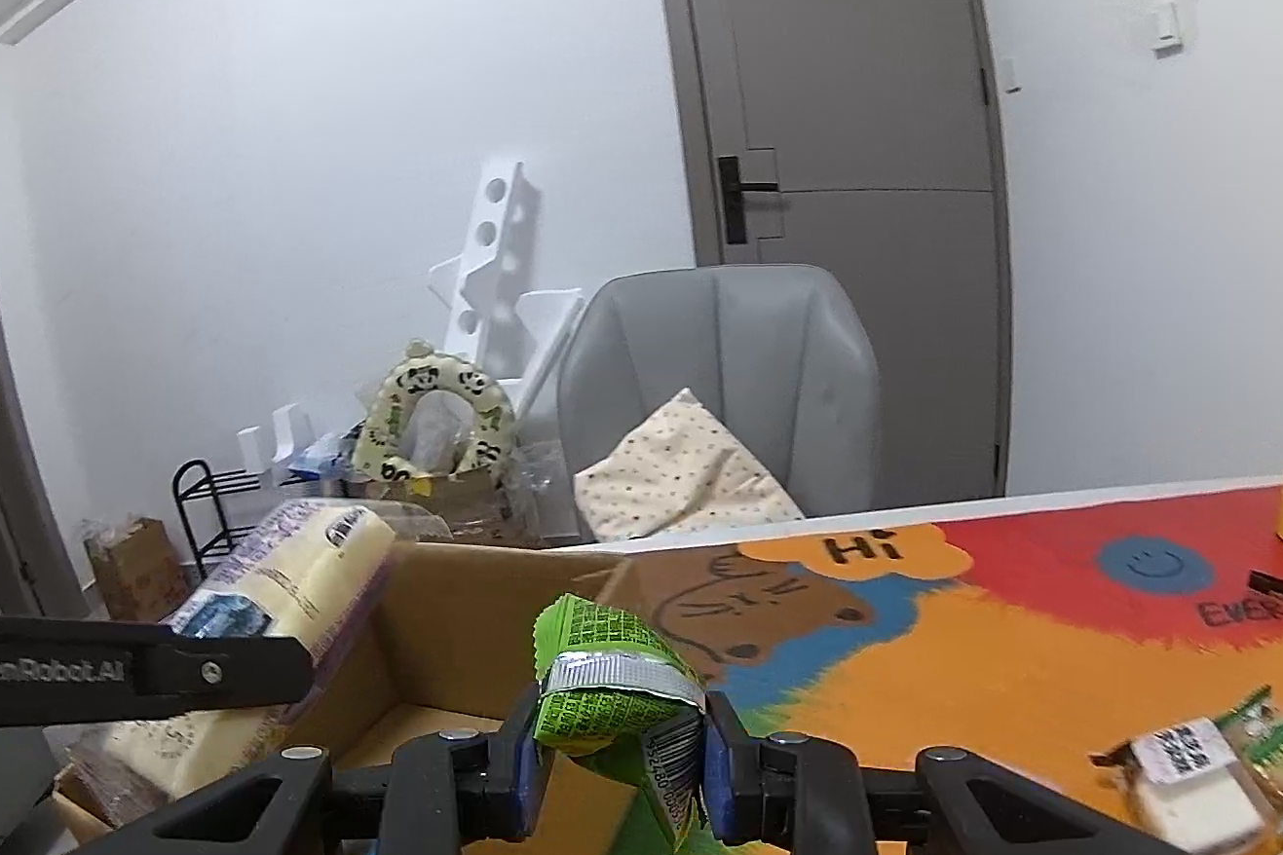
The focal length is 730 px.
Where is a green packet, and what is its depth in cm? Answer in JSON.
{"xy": [622, 702], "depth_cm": 12.0}
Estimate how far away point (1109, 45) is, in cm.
97.3
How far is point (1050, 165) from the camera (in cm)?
137.8
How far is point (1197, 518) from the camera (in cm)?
47.2
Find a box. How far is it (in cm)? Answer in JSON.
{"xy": [141, 583], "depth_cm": 210.2}
